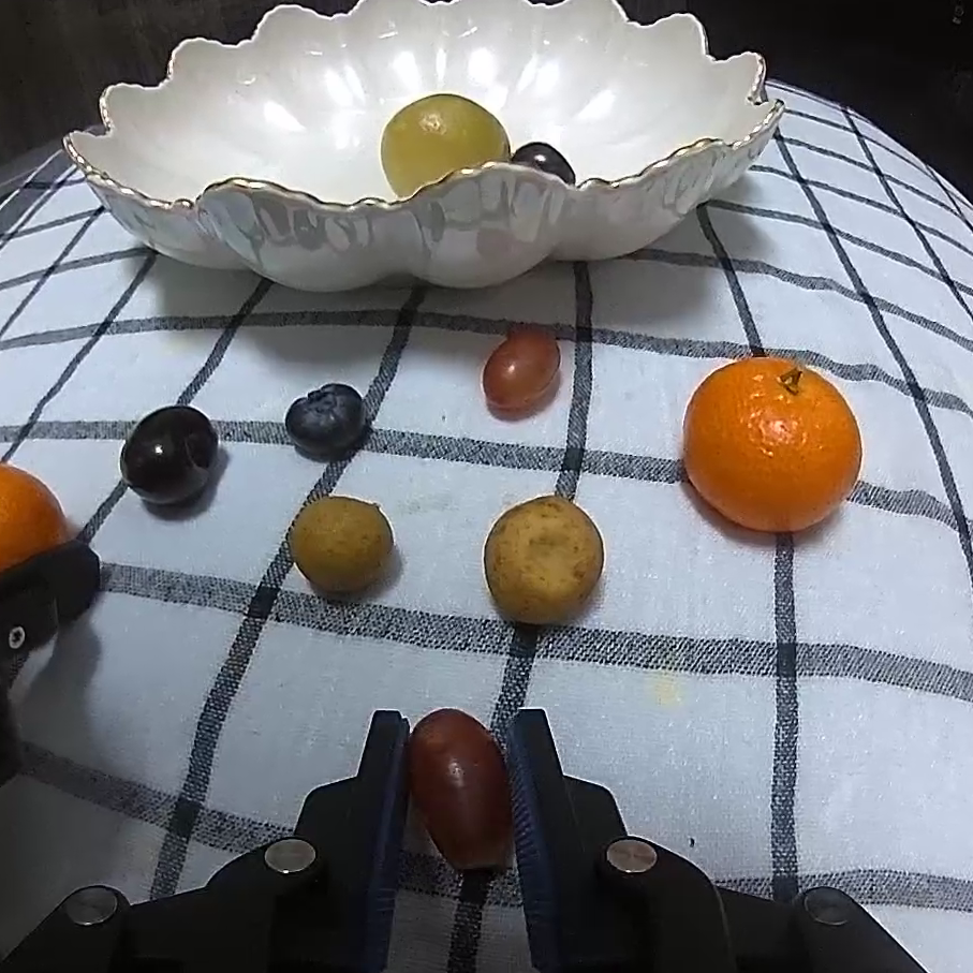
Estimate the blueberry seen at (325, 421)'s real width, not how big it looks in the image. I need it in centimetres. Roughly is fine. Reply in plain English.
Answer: Just about 2 centimeters.
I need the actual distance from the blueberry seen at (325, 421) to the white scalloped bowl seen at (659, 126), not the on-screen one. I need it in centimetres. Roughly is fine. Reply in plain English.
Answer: roughly 22 centimeters
